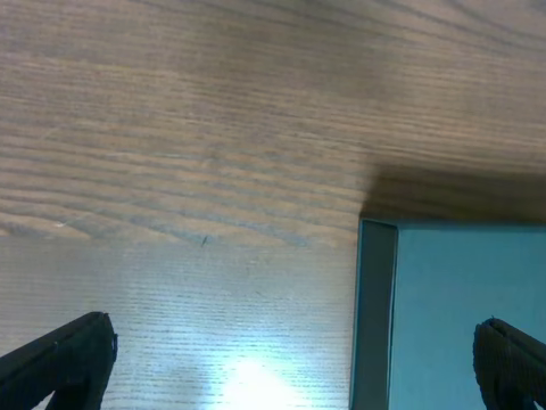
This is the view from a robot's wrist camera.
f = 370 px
Operator: State the distance between the gripper fingertips and the container at (498, 308). A rough figure will do.
Robot: approximately 0.22 m
